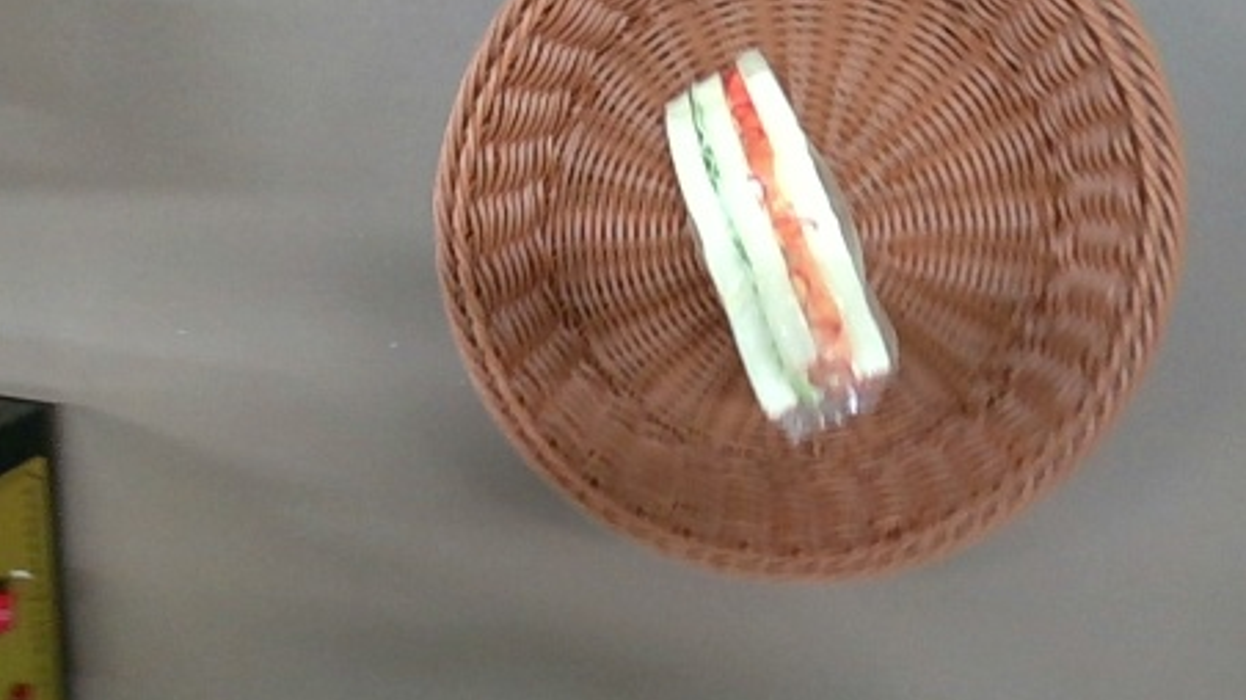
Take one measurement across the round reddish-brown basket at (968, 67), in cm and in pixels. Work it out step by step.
True span ≈ 28.8 cm
Edges: (436, 209), (1181, 209)
Span in the image = 1181 − 436 = 745 px
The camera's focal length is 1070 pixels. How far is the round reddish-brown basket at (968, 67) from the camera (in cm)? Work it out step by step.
Depth = focal length × true span ÷ span in the image = 1070 × 28.8 ÷ 745 = 41.4 cm
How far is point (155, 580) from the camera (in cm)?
55.1
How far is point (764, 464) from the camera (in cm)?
49.0
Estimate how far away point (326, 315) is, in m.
0.504
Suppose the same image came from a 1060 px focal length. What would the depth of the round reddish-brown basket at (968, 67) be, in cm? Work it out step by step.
Depth = focal length × true span ÷ span in the image = 1060 × 28.8 ÷ 745 = 41.0 cm
